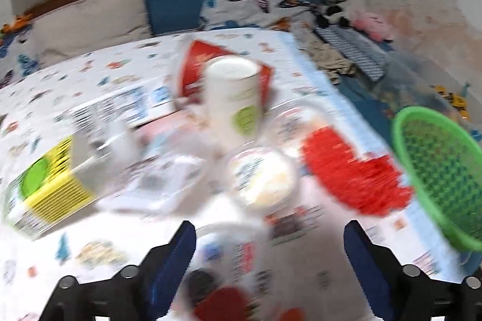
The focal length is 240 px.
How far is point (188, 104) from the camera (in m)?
0.293
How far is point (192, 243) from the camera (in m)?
0.102
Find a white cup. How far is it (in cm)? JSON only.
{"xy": [231, 84], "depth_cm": 19.4}
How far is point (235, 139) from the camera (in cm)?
23.2
